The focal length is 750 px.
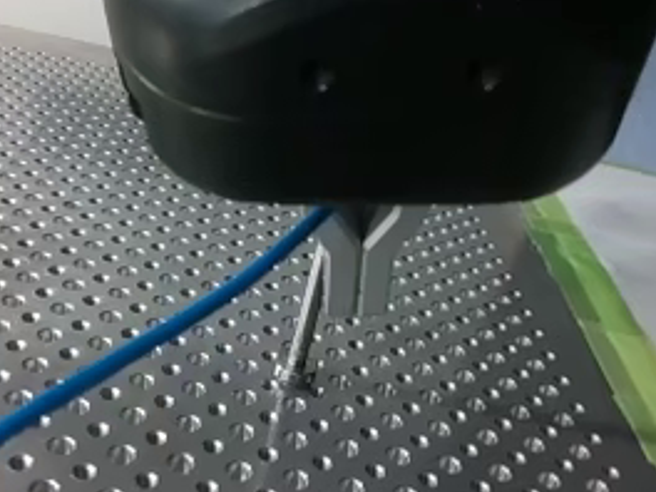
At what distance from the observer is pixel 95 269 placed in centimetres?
35.0

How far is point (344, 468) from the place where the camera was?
0.889ft

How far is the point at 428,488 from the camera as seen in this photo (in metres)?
0.273

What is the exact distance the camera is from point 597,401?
1.152 feet

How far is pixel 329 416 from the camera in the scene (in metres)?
0.295

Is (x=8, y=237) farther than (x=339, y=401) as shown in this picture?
Yes

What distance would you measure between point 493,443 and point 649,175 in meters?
0.559

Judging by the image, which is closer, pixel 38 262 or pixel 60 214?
pixel 38 262

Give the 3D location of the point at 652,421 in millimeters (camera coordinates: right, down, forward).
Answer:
(147, 80, 348)

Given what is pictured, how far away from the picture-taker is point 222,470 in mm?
256

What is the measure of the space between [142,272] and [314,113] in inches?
11.50

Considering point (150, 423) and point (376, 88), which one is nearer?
point (376, 88)

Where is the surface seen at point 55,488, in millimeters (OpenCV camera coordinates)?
(-85, 76, 233)

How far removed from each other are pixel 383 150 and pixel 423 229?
404mm

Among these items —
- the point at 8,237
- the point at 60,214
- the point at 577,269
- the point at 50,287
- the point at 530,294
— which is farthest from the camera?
the point at 577,269

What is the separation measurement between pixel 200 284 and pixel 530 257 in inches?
8.98

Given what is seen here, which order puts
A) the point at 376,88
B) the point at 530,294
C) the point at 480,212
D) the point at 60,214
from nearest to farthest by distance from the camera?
the point at 376,88
the point at 60,214
the point at 530,294
the point at 480,212

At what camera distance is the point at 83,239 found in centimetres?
37.2

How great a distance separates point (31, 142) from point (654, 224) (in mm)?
473

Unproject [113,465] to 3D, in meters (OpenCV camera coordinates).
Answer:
(-0.071, 0.072, 0.245)

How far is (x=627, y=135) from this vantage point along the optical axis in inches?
32.68

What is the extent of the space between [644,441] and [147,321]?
222 millimetres

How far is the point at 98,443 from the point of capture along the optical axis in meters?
0.253
